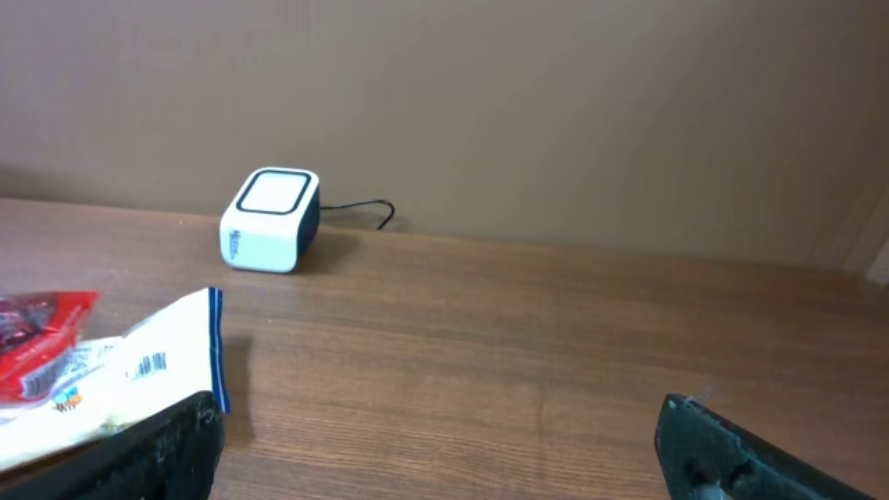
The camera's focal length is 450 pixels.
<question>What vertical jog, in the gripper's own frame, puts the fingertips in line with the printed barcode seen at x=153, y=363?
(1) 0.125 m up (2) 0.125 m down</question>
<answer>(2) 0.125 m down</answer>
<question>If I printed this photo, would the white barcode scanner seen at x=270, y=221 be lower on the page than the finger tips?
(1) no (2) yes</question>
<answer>(1) no</answer>
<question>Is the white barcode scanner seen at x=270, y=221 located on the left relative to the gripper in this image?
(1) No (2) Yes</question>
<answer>(2) Yes</answer>
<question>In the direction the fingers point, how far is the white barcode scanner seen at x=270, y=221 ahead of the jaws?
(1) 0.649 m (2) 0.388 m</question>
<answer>(2) 0.388 m</answer>
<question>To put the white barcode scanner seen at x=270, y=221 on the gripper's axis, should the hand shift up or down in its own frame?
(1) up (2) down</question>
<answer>(2) down</answer>
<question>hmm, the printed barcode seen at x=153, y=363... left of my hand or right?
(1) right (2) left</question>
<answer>(2) left</answer>
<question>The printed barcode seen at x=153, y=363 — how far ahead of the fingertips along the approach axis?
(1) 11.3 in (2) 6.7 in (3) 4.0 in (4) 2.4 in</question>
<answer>(2) 6.7 in</answer>
